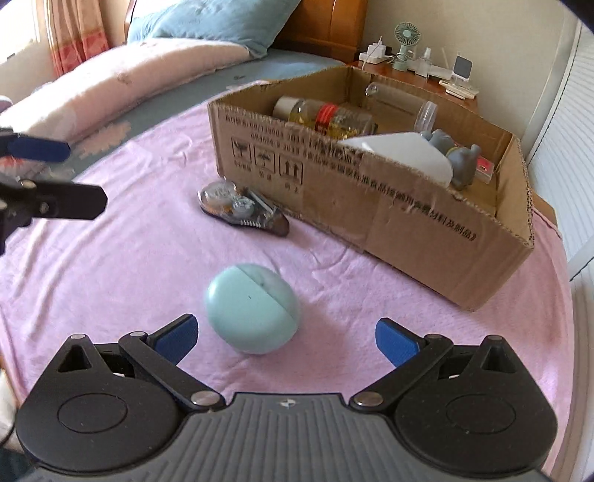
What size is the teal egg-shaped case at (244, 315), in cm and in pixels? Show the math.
Actual size ~ 5.0 cm
Edge pixels: (222, 338), (282, 278)
Size in pixels = sqrt((282 - 222)**2 + (338 - 278)**2) = 85 px
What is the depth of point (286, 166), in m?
0.19
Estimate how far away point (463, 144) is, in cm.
29.1
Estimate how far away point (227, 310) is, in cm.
15.1
